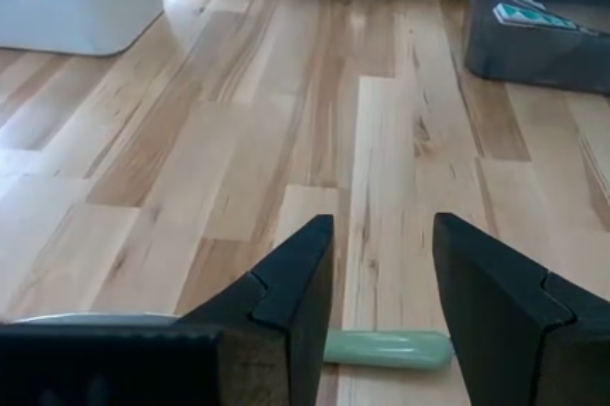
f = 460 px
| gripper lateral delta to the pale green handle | 1.2 cm right |
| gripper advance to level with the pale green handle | 7.9 cm |
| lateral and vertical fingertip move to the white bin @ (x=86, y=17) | 23.6 cm left, 3.5 cm up |
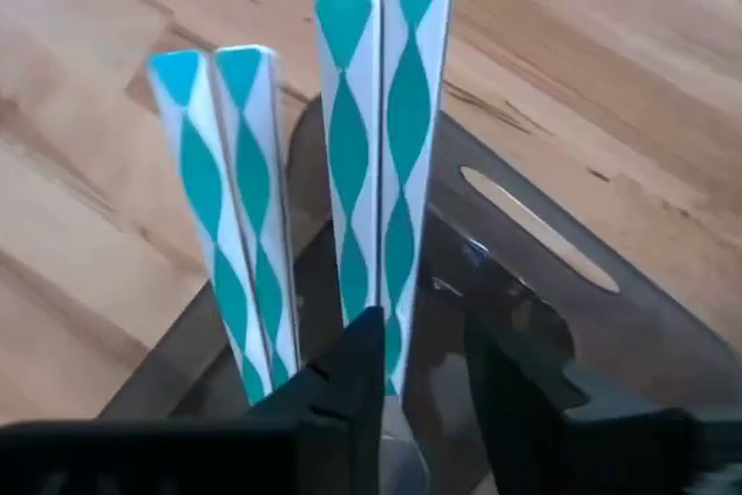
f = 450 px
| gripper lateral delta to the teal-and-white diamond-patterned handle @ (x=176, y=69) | 6.5 cm left |
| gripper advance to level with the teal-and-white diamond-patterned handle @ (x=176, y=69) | 2.8 cm |
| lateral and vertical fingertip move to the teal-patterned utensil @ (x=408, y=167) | 0.5 cm left, 3.6 cm up |
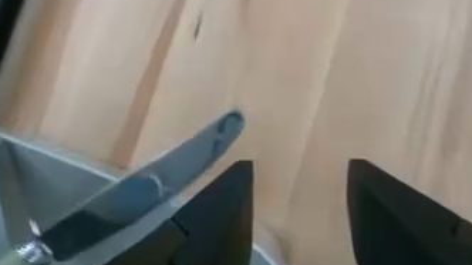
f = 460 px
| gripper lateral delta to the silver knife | 7.3 cm left |
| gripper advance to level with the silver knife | 7.3 cm |
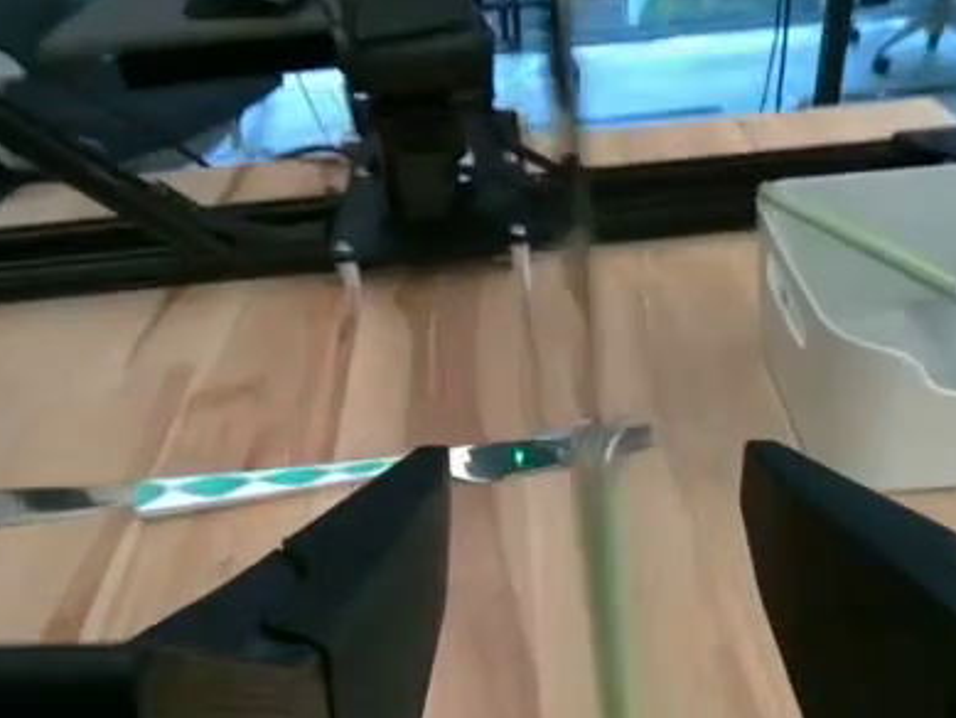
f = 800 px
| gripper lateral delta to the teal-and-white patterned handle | 16.4 cm left |
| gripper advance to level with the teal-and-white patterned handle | 21.3 cm |
